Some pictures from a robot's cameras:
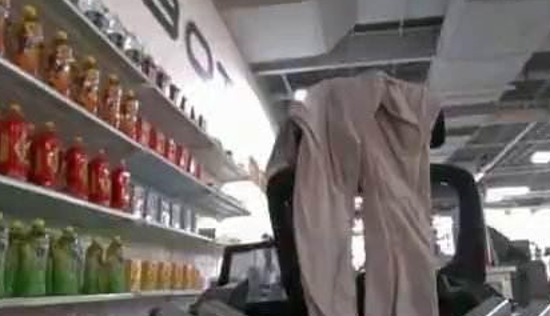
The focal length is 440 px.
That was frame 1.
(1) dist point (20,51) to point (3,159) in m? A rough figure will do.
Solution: 0.07
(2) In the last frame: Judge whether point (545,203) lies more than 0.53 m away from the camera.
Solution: yes
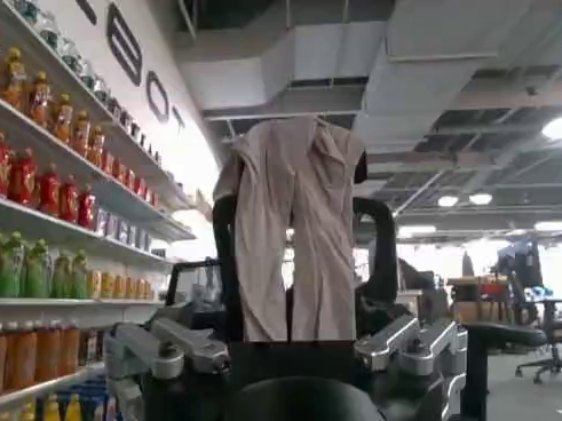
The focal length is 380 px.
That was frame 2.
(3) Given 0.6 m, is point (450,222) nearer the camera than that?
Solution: no
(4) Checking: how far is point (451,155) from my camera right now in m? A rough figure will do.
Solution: 1.29
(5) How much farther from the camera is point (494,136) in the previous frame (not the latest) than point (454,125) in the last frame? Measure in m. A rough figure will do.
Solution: 0.26
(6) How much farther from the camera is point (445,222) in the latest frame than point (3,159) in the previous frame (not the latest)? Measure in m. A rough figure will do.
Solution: 1.11
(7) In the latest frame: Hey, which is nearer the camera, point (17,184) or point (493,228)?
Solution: point (17,184)
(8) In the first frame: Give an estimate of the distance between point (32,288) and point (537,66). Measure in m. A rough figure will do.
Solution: 1.13
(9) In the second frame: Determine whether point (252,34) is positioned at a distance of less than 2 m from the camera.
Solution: yes
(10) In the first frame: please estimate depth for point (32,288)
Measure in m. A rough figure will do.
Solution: 0.31
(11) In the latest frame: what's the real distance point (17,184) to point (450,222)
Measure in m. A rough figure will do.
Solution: 1.39
